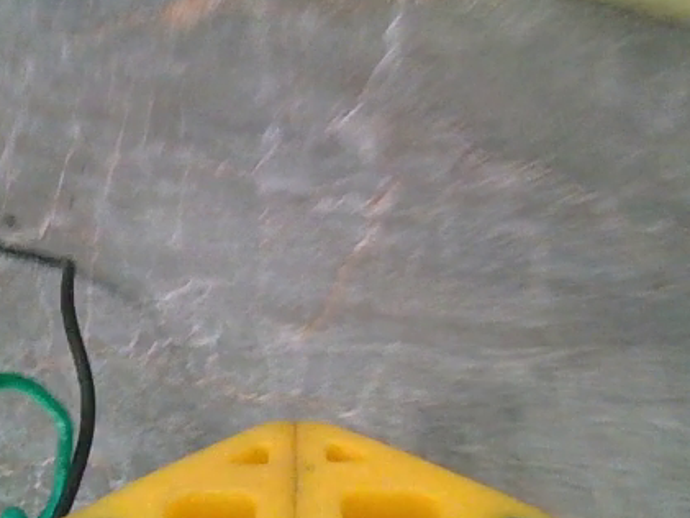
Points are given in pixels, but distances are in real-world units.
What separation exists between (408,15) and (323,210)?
0.192 feet

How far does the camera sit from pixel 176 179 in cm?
16.3

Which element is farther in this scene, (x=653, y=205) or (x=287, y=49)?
(x=287, y=49)

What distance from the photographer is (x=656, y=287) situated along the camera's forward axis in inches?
5.50

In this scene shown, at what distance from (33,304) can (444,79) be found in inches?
4.69

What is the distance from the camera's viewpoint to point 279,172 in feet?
0.525

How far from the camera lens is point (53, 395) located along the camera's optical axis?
0.497ft

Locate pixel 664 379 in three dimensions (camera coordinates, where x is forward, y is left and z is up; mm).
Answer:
(135, -64, -24)

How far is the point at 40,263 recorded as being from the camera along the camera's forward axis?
0.162 m

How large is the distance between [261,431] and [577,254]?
3.44 inches

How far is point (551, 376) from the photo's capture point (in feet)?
0.452

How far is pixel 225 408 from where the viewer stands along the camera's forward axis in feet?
0.476

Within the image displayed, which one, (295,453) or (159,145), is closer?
(295,453)

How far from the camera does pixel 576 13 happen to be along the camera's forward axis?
0.526 ft

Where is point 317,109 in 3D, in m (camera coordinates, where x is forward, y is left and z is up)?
(0.163, 0.007, 0.039)

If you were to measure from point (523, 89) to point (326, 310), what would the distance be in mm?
72

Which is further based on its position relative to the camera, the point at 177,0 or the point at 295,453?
the point at 177,0

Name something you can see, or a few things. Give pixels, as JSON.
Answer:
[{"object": "black cable", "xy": [81, 363]}]
